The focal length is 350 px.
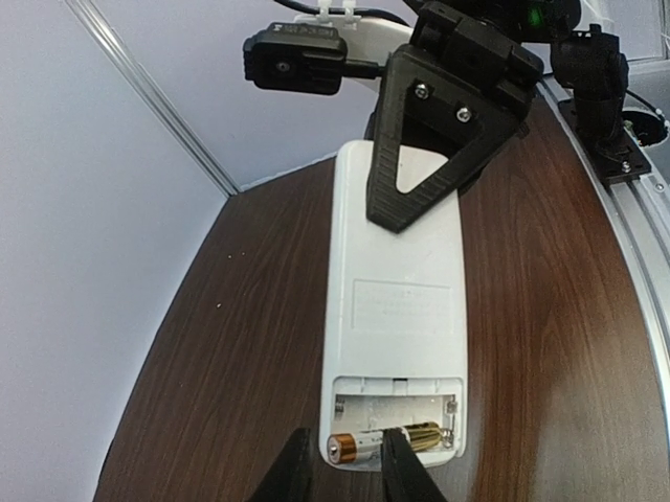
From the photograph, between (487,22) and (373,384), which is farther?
(487,22)

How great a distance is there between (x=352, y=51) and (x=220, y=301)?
1.488ft

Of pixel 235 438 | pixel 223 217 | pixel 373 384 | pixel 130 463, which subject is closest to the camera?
pixel 373 384

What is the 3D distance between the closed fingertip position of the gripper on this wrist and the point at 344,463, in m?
0.015

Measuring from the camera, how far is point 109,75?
58.1cm

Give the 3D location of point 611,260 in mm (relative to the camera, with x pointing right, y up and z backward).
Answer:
(252, 1, -266)

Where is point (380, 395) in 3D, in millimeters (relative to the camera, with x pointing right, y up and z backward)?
(13, -47, -118)

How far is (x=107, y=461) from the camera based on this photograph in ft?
1.382

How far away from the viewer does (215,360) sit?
44.9 cm

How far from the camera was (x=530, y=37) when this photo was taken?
19.8cm

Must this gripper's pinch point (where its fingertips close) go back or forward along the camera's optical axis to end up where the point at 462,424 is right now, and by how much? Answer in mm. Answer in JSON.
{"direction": "forward", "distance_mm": 24}

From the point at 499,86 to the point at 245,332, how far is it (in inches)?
16.49

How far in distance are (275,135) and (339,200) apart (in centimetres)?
65.6

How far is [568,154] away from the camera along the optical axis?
1.227 ft

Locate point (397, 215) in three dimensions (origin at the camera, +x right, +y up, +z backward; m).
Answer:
(0.020, 0.017, -0.131)

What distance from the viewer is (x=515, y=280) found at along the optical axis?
0.312 m

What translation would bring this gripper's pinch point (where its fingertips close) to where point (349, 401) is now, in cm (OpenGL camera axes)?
(0.1, 0.4, -2.4)

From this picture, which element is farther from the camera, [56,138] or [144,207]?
[144,207]

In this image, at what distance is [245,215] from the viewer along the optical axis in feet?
2.273

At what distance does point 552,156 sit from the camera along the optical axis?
386 mm

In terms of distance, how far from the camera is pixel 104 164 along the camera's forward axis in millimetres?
565

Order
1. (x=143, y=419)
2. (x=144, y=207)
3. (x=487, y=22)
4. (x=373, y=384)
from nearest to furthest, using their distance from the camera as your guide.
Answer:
(x=373, y=384), (x=487, y=22), (x=143, y=419), (x=144, y=207)

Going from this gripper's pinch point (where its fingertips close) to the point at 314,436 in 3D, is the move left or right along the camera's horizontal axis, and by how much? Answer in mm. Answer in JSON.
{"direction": "left", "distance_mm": 30}

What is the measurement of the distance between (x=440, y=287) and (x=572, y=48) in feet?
1.143

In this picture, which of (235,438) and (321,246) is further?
(321,246)

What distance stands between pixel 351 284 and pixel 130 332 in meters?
0.602

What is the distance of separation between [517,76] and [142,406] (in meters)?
0.607
